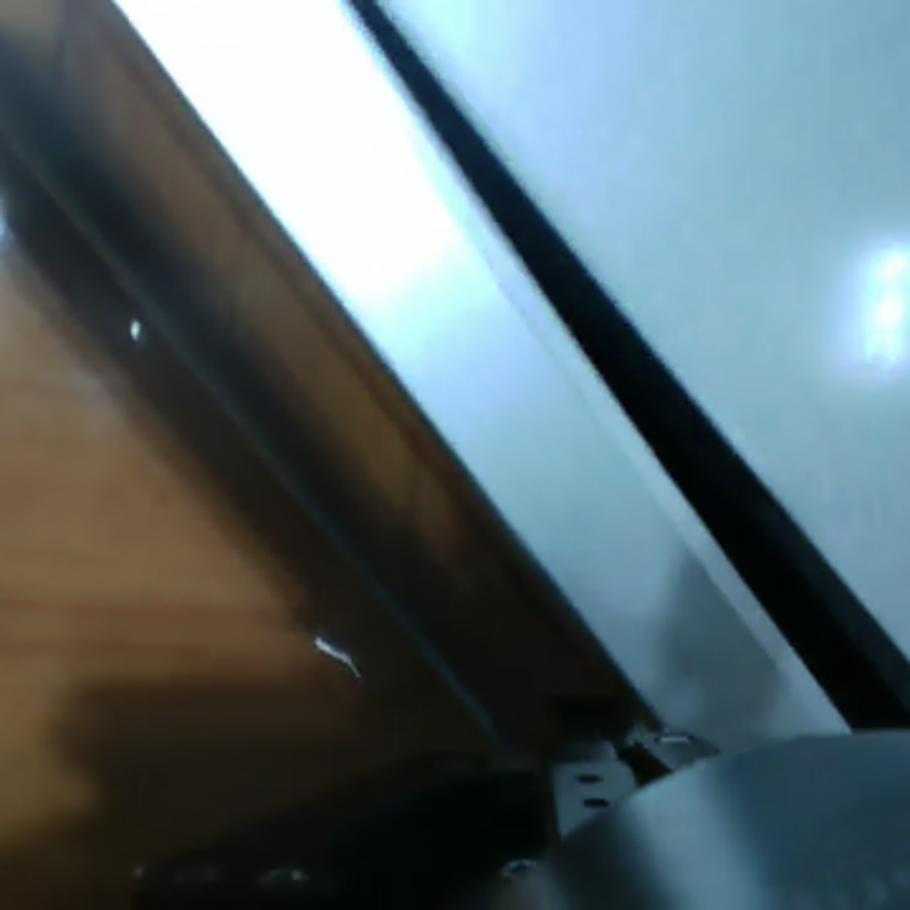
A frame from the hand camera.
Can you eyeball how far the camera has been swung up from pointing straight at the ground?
21°

